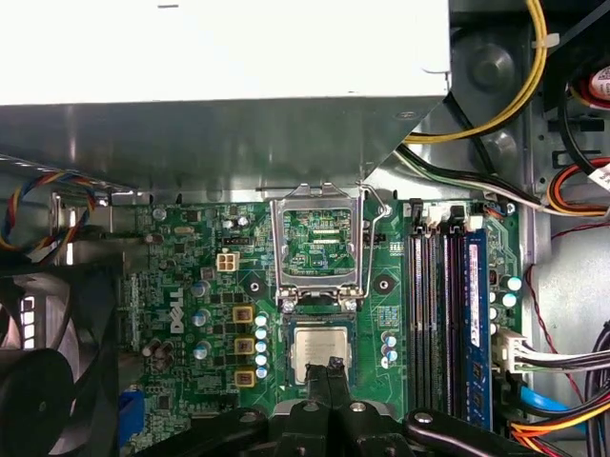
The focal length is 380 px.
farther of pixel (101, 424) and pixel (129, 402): pixel (129, 402)
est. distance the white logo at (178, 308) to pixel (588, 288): 24.9 centimeters
